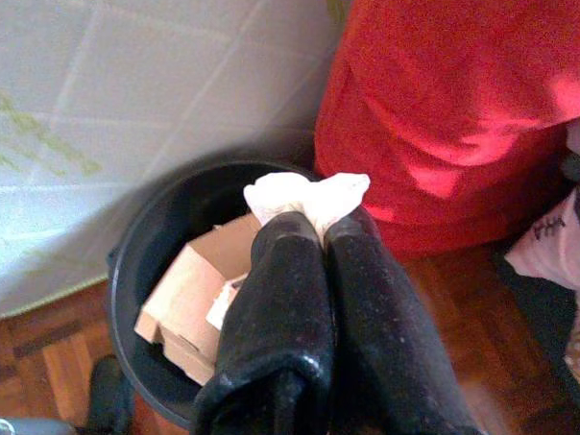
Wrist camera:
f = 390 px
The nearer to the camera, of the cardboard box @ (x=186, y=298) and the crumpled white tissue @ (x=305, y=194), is the crumpled white tissue.
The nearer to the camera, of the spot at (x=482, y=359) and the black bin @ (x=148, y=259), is the black bin @ (x=148, y=259).
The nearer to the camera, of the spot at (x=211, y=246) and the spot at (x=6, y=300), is the spot at (x=211, y=246).
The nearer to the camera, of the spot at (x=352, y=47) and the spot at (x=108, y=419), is the spot at (x=352, y=47).
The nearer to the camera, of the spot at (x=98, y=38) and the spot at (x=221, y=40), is the spot at (x=98, y=38).
